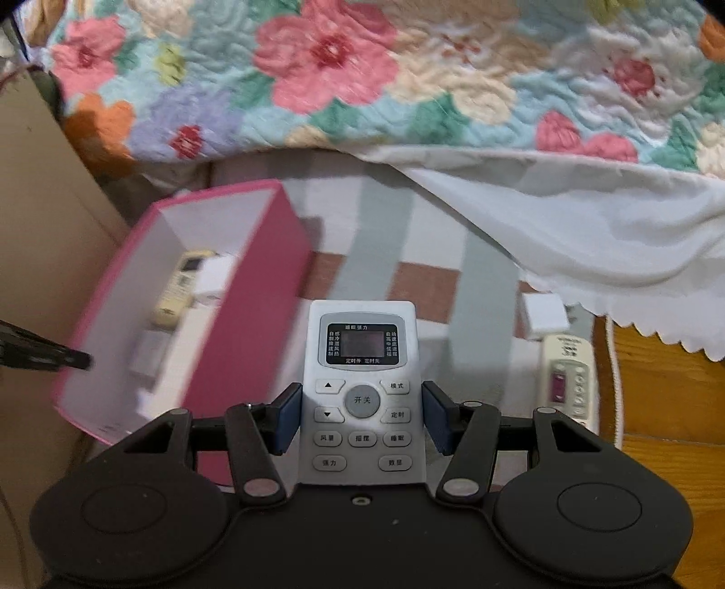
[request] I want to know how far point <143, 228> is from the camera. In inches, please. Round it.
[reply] roughly 14 inches
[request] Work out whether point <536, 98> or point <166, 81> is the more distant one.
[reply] point <166, 81>
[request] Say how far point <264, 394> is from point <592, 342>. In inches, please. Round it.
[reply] roughly 12 inches
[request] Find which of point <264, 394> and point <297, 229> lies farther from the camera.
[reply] point <297, 229>
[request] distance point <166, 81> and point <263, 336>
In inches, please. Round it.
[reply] roughly 13 inches
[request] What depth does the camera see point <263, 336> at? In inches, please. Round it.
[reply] roughly 12 inches
